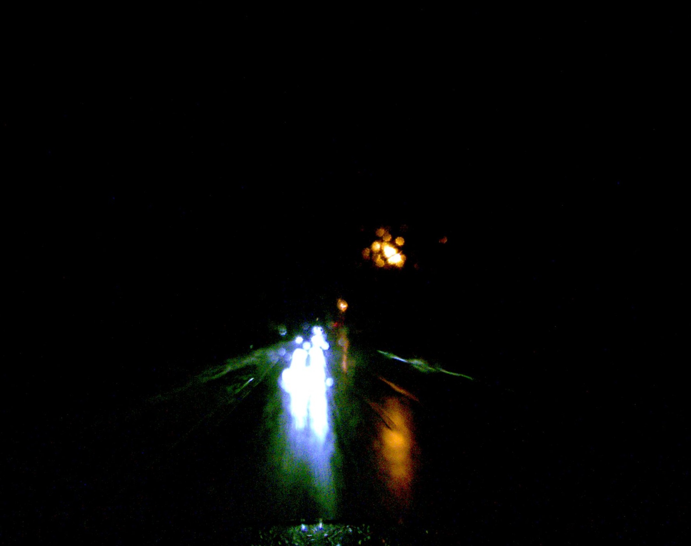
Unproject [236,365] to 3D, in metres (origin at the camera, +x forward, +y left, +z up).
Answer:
(17.44, 5.31, -4.47)

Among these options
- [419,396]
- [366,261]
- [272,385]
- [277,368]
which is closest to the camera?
[419,396]

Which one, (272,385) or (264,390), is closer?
(264,390)

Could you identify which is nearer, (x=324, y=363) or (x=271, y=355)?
(x=324, y=363)

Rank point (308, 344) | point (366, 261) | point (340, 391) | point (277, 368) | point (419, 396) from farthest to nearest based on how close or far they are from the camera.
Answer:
point (366, 261) > point (308, 344) > point (277, 368) > point (340, 391) > point (419, 396)

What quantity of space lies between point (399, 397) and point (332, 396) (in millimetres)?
1637

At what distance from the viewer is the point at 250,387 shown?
10825mm

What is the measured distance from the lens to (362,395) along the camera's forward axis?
9260mm

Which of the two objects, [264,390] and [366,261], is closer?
[264,390]

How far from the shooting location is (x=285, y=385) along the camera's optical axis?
36.3 ft

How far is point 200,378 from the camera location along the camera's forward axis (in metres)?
12.4

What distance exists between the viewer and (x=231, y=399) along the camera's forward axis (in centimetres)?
836

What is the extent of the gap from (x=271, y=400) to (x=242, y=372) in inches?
267

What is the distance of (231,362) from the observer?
1940cm

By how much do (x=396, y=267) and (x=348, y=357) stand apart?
12248 millimetres

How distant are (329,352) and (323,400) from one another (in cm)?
1649

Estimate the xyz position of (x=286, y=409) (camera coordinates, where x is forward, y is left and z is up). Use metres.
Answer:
(7.59, 1.24, -2.91)

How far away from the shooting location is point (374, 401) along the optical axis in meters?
8.37

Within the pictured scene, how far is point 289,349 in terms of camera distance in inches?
1178

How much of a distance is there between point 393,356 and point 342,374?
7.31 meters

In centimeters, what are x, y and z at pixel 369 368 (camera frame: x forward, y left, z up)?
(1538, -103, -397)

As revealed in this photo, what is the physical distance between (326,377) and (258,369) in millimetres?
4582

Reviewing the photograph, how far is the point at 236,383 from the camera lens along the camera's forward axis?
11.4 metres
